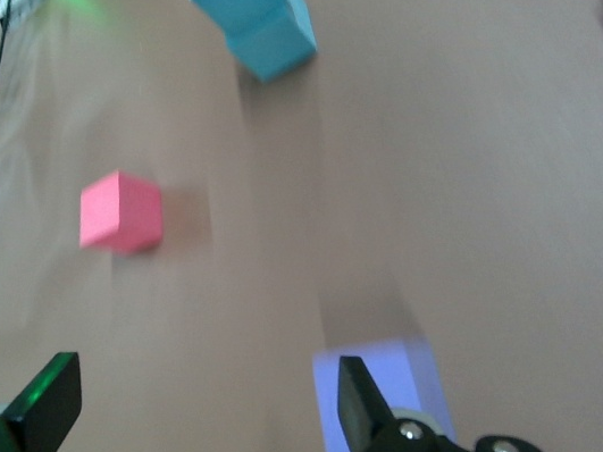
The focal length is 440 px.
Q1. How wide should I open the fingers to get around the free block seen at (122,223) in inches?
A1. Looks like 3.2 inches.

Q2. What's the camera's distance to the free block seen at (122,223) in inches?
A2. Roughly 16.3 inches from the viewpoint.

